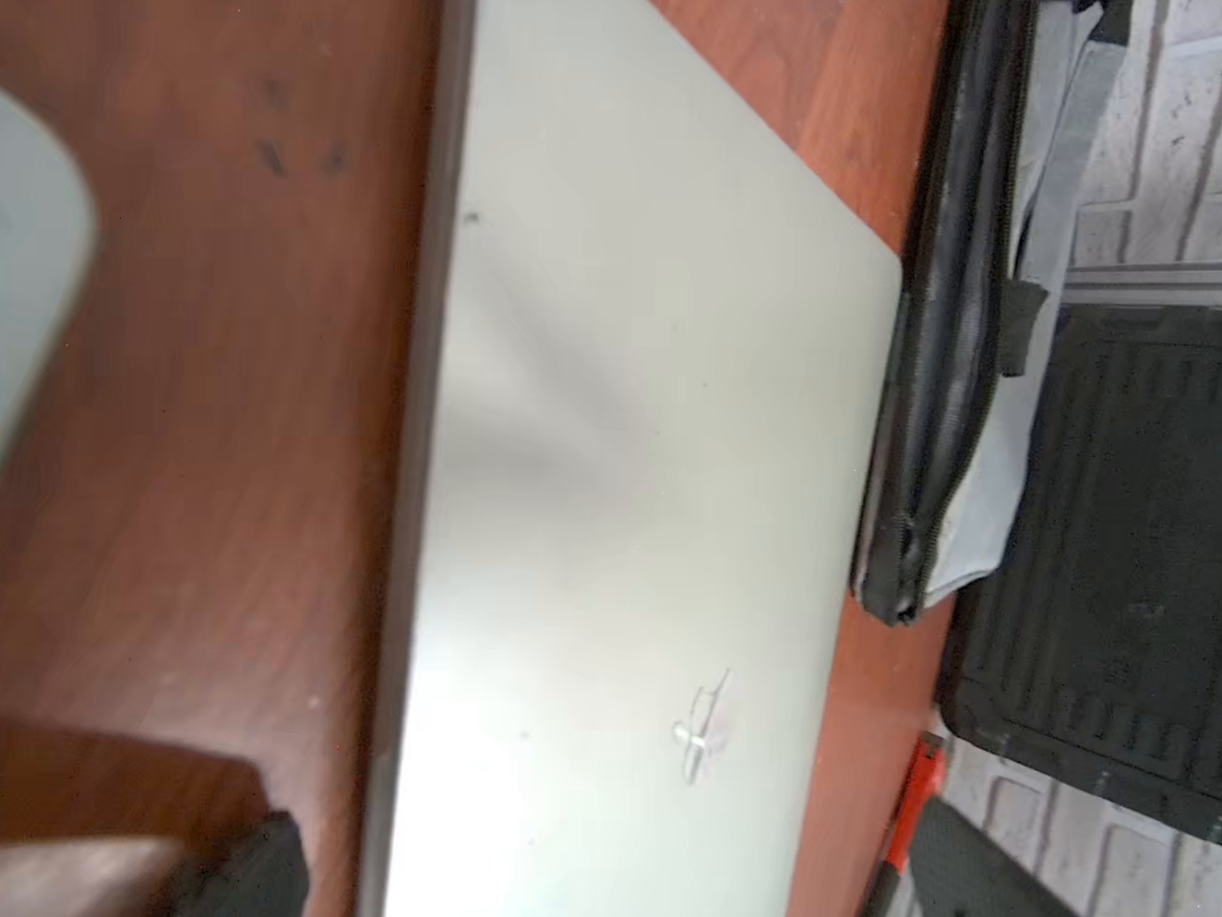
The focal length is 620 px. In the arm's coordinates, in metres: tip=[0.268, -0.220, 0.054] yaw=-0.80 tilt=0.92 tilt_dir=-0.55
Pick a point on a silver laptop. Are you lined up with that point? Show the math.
Silver laptop: at (660, 293)
Spot straight below the gripper: (474, 725)
Error right in the image ≈ 0.057 m
Error up in the image ≈ 0.072 m
Image right, in the arm's axes = (cos(yaw), sin(yaw)) = (cos(-0.80), sin(-0.80)) = (0.697, -0.717)
Image up, in the arm's axes = (-sin(yaw), cos(yaw)) = (0.717, 0.697)
Move = error right × image right + error up × image up = 0.057 × (0.697, -0.717) + 0.072 × (0.717, 0.697) = (0.091, 0.009) m
Target = tip + move = (0.268, -0.220) + (0.091, 0.009) = (0.359, -0.211) m
Length of the move = √(0.091² + 0.009²) = 0.091 m
Lined up (within 0.02 m)? 0.091 ≥ 0.02, so no
